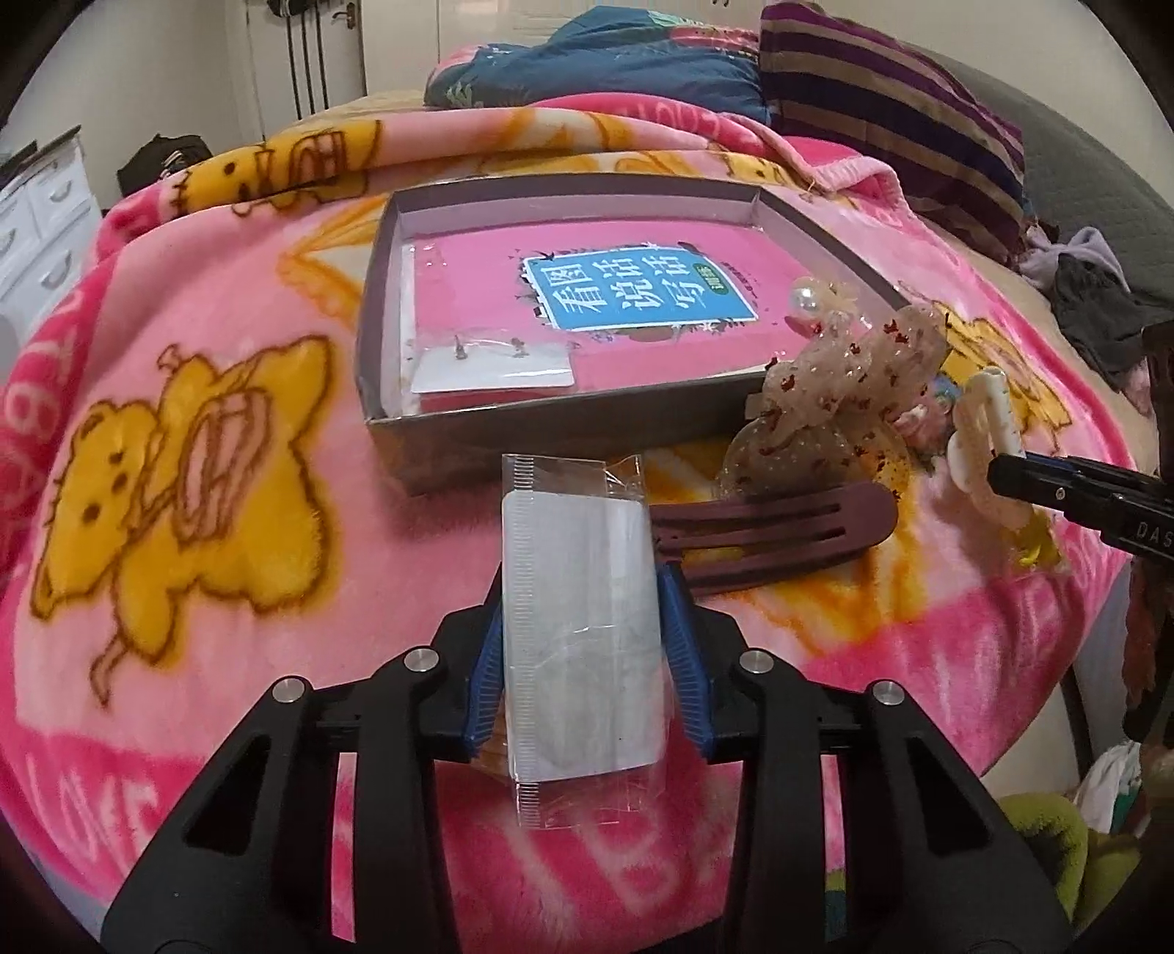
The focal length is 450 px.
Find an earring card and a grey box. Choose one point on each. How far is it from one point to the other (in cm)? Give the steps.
Earring card: pixel (492, 364), depth ≈ 17.8 cm
Grey box: pixel (558, 434), depth ≈ 14.9 cm
Gap across the image ≈ 4.2 cm
Depth gap = 17.8 - 14.9 = 2.9 cm
Straight-line distance = sqrt(gap across the image^2 + depth gap^2) = sqrt(4.2^2 + 2.9^2) = 5.1 cm
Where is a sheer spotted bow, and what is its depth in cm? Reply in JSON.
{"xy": [830, 397], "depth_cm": 11.7}
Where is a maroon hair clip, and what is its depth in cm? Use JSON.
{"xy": [771, 536], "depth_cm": 14.6}
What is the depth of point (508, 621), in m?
0.10
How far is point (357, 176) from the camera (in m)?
0.33
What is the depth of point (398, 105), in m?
0.78
